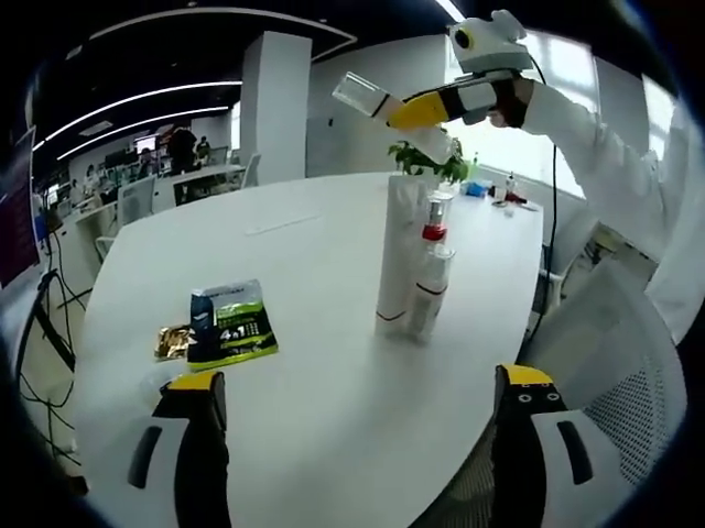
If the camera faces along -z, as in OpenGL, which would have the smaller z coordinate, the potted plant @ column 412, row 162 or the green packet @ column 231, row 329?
The potted plant

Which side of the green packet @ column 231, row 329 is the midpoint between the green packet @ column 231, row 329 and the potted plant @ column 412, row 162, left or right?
Right

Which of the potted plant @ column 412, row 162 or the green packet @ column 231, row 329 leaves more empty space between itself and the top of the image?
The green packet

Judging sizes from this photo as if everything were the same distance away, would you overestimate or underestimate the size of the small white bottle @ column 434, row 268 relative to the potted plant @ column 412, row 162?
Overestimate

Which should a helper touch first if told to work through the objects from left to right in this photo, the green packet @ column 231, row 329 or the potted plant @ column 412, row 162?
The green packet

